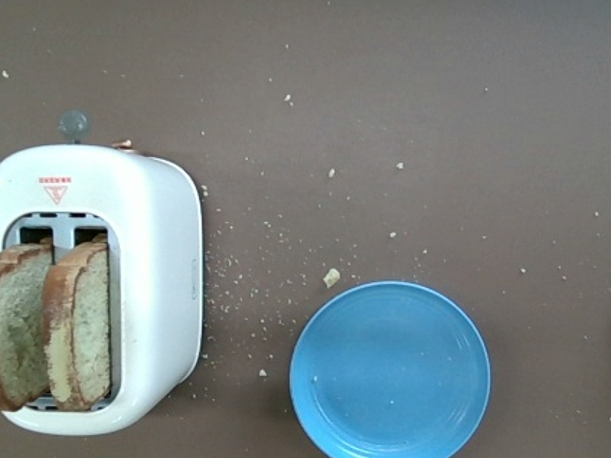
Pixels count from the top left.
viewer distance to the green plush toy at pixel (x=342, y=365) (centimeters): No green plush toy visible
